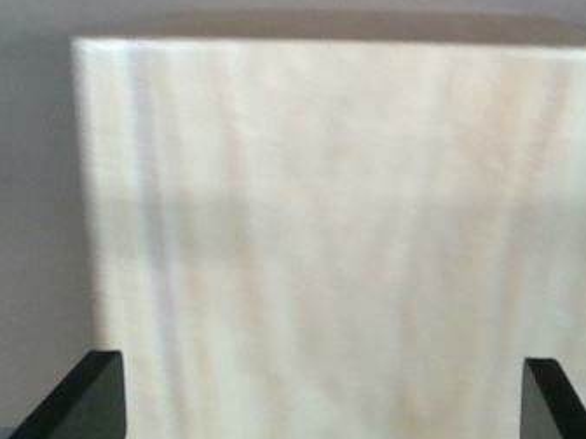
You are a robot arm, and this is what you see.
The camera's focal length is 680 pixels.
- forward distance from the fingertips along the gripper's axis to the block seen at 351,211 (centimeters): 17
